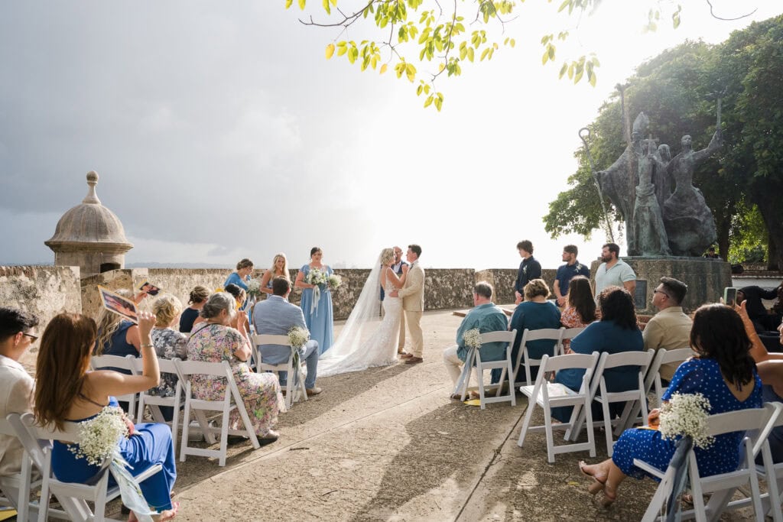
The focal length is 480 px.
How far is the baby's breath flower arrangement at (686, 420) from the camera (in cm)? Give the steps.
Edges: (658, 414), (710, 414)
Actual size ≈ 25.3 cm
Size in pixels = 710 − 658 = 52 px
Distance from the camera = focal length × actual size ÷ size in pixels = 480 × 25.3 ÷ 52 = 233.5 cm
